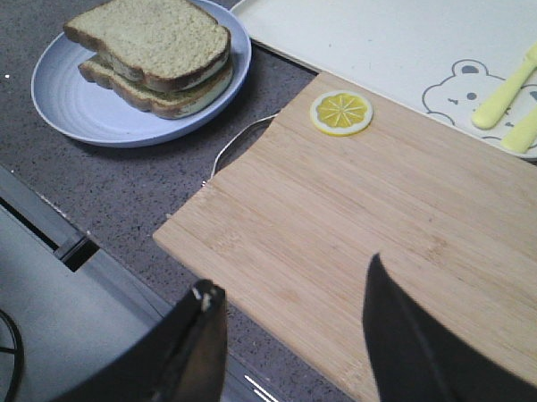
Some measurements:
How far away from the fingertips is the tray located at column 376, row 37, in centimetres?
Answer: 44.4 cm
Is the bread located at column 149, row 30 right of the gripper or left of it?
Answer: left
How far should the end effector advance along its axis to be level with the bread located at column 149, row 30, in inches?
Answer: 14.5 in
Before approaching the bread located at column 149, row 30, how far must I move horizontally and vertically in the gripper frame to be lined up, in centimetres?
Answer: left 13.8 cm and up 6.3 cm
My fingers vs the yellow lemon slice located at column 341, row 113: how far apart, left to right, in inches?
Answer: right 2.0 in
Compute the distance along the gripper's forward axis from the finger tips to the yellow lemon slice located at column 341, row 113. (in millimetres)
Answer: 313 mm
